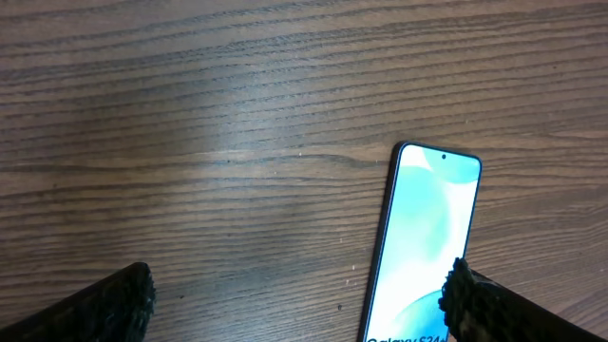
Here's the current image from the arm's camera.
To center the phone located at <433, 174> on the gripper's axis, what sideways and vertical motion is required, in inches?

Go 3.6 in to the right and 1.0 in down.

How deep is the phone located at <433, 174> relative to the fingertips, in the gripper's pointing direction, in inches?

The phone located at <433, 174> is 4.9 in ahead.

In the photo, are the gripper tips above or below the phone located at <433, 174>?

The gripper tips appear below the phone located at <433, 174> in the photo.

